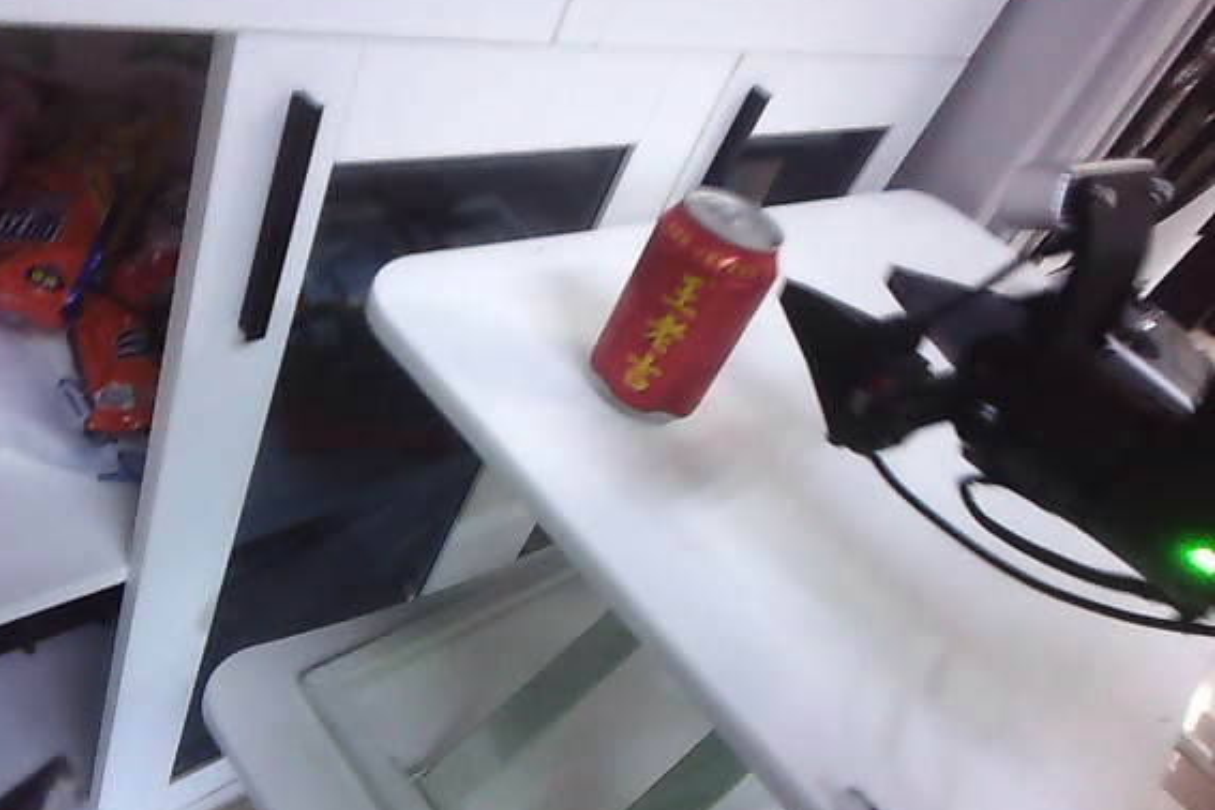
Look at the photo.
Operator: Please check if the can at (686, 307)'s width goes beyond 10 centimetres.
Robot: Nope
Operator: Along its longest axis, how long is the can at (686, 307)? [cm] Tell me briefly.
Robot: About 12.1 centimetres, I think.
